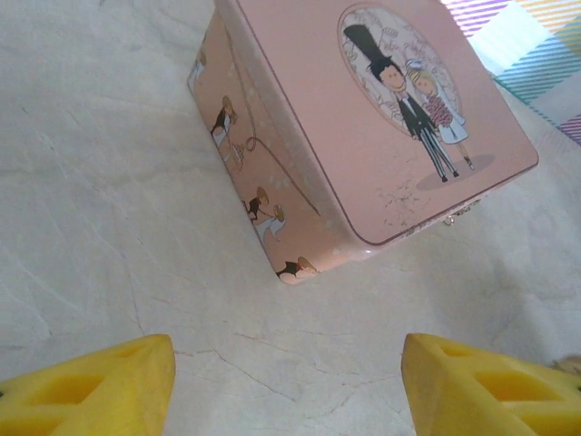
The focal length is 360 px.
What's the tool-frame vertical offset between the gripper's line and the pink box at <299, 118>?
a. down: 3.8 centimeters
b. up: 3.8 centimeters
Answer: b
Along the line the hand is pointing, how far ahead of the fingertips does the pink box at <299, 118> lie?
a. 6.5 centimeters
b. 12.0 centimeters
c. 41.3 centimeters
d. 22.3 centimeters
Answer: b
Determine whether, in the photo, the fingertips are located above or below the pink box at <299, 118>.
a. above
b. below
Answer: b
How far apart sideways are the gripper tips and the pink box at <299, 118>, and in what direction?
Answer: right: 0.7 centimeters
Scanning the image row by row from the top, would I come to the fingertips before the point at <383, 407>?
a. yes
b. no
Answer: a
